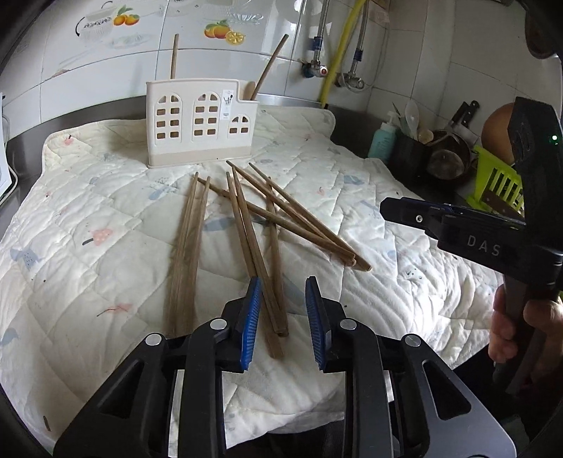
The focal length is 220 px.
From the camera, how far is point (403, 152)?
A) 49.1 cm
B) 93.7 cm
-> A) 49.1 cm
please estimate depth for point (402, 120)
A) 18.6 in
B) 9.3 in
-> A) 18.6 in
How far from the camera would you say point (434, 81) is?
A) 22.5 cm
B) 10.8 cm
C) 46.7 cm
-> C) 46.7 cm
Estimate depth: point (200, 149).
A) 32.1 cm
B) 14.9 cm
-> A) 32.1 cm
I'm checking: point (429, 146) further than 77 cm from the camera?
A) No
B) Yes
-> A) No
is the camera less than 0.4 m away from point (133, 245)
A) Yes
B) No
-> A) Yes
